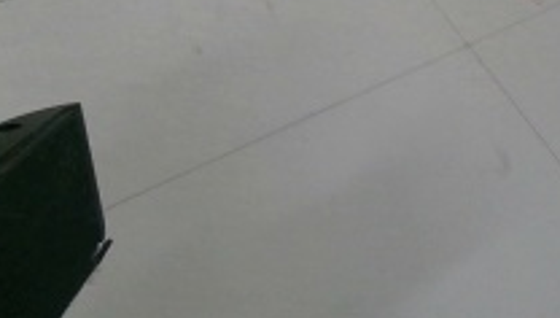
From this vantage point, how far off is the spot at (464, 87)?
0.214 metres
Give me the range from the camera to the spot at (362, 63).
0.218 metres
From the camera, how far is the spot at (313, 260)?
0.182 metres
